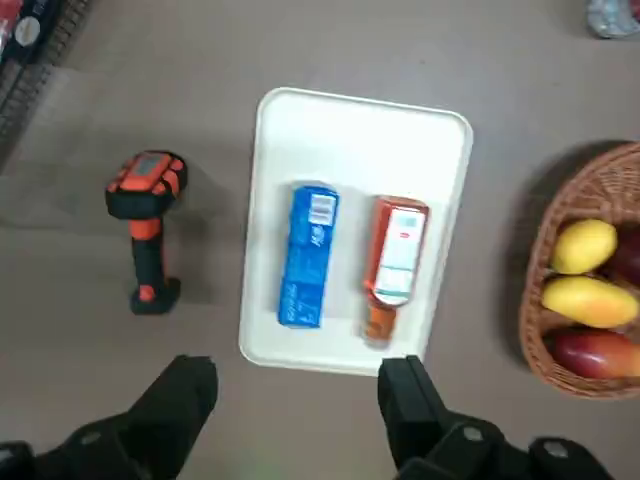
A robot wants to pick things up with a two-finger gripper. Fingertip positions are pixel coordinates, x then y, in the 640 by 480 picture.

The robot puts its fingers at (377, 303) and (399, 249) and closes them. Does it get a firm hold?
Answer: No

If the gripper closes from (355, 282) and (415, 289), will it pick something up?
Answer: Yes

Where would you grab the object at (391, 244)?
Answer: [[357, 271], [420, 271]]

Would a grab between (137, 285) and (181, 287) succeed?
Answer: No

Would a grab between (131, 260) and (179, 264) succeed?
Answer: Yes

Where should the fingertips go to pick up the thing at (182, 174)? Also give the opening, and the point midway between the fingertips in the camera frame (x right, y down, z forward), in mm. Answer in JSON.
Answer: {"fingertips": [[129, 239], [176, 241]], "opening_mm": 56, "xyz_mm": [-201, -4, 456]}

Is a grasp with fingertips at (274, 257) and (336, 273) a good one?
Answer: Yes

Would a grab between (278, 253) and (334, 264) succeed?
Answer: Yes

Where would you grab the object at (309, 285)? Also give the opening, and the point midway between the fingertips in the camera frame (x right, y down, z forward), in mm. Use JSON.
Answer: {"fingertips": [[278, 250], [336, 258]], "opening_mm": 75, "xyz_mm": [-20, 14, 496]}

